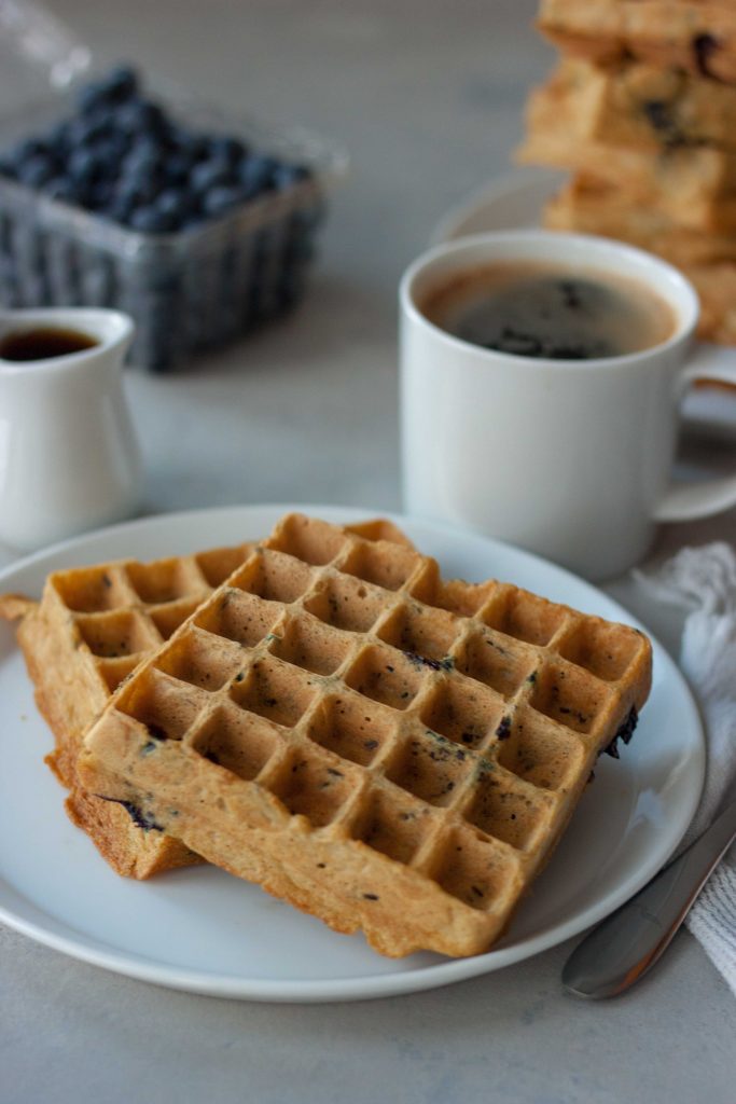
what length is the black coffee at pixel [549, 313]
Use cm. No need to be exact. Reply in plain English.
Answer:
Best guess, 8 cm.
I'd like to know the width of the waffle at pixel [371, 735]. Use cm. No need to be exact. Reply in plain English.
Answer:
It's about 10 cm across.
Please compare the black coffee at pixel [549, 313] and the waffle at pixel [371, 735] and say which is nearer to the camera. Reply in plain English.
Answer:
The waffle is nearer.
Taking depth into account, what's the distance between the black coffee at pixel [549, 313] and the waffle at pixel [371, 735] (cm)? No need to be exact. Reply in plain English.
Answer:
They're about 17 cm apart.
